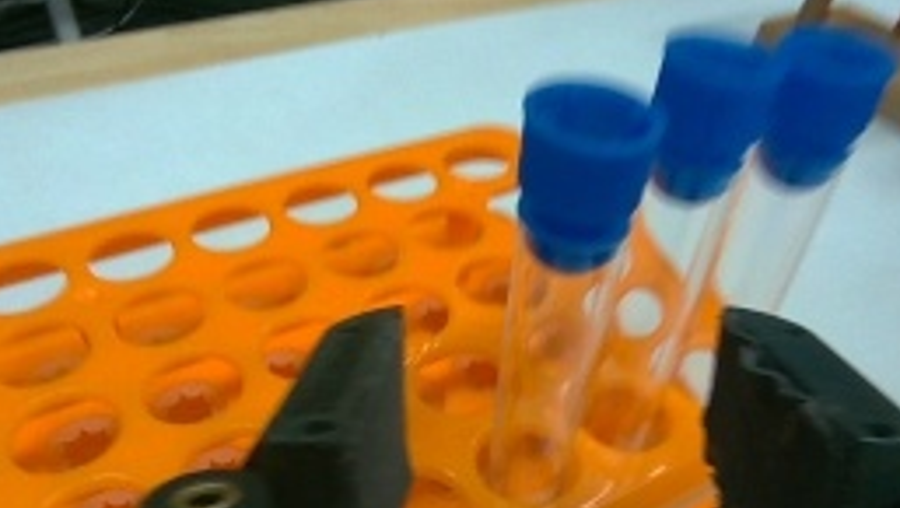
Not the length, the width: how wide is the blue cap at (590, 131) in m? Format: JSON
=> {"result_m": 0.015}
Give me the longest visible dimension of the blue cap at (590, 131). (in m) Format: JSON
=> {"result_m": 0.022}
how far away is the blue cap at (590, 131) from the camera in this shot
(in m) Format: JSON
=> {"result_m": 0.089}
